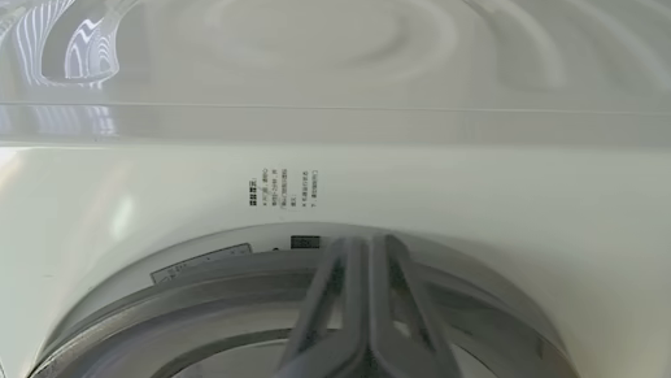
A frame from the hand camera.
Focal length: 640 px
Operator: Where along the depth axis is the spot at (440, 214), counting from the camera?
1: 250.5 cm
2: 42.6 cm
3: 76.9 cm
4: 138.8 cm
Robot: 2
Operator: Where along the depth axis is the white washing machine near (349, 60), counting from the camera?
1: 48.8 cm
2: 20.0 cm
3: 76.1 cm
4: 31.3 cm
Robot: 1
Operator: Where along the depth axis is the spot at (426, 30), counting from the camera?
1: 25.0 cm
2: 54.1 cm
3: 11.6 cm
4: 5.4 cm
Robot: 2
Operator: Where along the depth axis is the spot at (288, 186), counting from the camera?
1: 40.8 cm
2: 66.9 cm
Robot: 1
Operator: Where along the depth axis is the spot at (526, 92), counting from the camera?
1: 30.0 cm
2: 45.3 cm
Robot: 2
Operator: Where along the depth axis is the spot at (138, 25), counting from the camera?
1: 53.0 cm
2: 86.5 cm
Robot: 1
